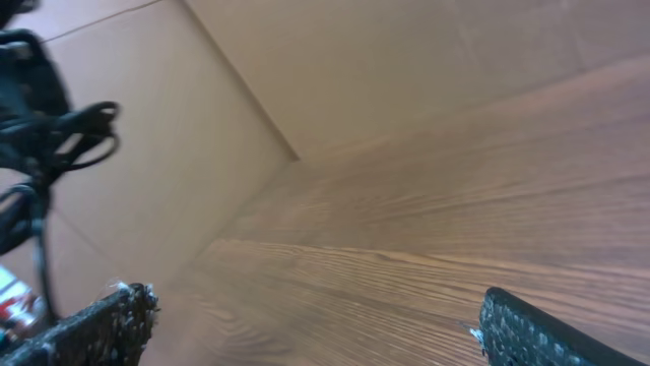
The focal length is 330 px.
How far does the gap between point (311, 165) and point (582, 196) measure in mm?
746

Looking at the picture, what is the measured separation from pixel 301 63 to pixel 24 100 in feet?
2.331

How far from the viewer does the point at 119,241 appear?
2.800 ft

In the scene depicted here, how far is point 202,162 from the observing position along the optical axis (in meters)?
1.013

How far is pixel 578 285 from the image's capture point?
25.9cm

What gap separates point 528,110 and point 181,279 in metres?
0.875

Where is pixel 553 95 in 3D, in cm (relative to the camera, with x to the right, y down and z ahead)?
(35.5, -13.2, 50.3)

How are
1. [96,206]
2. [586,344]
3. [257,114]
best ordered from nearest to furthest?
[586,344] → [96,206] → [257,114]

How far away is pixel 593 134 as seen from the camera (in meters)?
0.382

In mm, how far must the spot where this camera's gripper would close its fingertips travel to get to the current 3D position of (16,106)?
219

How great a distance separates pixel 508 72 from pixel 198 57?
88.2 centimetres

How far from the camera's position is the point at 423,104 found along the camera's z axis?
70.8cm

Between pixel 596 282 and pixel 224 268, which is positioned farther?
pixel 224 268

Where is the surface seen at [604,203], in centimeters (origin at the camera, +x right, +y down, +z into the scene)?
(26.1, 2.1, 30.2)

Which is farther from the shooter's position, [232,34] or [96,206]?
[232,34]

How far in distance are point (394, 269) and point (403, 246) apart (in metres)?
0.040

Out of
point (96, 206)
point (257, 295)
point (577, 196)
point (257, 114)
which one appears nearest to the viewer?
point (577, 196)

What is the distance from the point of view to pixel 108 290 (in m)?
0.824

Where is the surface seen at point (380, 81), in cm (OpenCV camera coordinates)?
(13.0, -22.2, 73.7)

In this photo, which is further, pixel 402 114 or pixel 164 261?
pixel 164 261

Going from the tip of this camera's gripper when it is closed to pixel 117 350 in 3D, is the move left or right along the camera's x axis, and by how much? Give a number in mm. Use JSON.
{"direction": "left", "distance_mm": 48}

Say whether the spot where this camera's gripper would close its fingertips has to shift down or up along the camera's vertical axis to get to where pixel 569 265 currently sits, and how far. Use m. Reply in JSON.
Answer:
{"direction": "down", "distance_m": 0.037}

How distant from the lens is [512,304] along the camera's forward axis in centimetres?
8.1

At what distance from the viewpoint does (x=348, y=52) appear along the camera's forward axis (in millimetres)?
738

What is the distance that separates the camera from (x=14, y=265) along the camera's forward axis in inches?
28.49

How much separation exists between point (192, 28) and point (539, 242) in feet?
3.610

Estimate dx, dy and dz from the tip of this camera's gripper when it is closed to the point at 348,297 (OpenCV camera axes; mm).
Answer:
(33, 111, 319)
